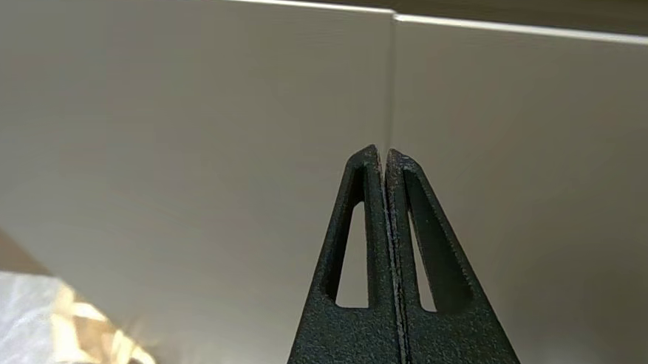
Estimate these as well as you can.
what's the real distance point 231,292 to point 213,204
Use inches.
8.2 inches
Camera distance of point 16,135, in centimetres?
44.3 centimetres
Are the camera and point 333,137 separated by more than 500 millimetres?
no
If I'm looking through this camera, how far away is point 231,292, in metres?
0.623 metres
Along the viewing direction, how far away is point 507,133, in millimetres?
294 millimetres
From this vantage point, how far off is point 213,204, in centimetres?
45.5 centimetres
